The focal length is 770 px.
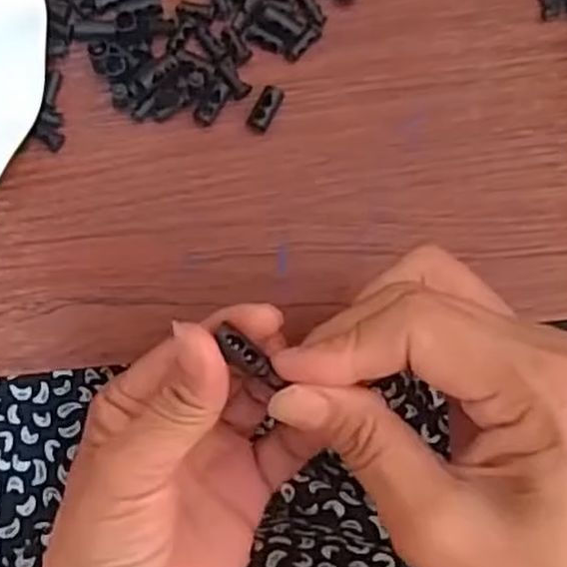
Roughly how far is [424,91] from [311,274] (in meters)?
0.094

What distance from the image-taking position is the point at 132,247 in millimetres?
321

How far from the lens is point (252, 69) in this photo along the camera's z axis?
0.330 meters

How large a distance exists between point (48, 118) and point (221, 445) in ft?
0.501

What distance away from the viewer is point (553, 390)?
0.212 meters

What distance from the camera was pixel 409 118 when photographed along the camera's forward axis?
34.1 centimetres

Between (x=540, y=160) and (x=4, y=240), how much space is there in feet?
0.758

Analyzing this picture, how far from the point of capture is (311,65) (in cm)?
33.4

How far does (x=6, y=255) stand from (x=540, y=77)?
0.242 m

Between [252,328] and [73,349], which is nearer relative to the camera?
[252,328]

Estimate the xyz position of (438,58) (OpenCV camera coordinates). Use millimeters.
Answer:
(66, -98, 343)

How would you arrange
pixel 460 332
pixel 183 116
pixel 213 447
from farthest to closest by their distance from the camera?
pixel 183 116
pixel 213 447
pixel 460 332

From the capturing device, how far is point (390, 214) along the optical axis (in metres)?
0.338

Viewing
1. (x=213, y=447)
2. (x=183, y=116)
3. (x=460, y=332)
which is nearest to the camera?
(x=460, y=332)

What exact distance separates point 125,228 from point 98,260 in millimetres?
18

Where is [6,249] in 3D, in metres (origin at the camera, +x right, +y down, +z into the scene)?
(-0.117, -0.014, 0.313)

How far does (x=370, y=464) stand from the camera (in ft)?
0.760

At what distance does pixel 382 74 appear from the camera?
1.113ft

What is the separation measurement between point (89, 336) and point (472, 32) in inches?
8.30

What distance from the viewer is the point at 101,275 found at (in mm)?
319

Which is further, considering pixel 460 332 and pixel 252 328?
pixel 252 328

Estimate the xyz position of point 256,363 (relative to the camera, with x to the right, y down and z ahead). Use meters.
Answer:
(-0.009, 0.025, 0.240)

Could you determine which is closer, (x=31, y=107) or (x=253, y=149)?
(x=31, y=107)
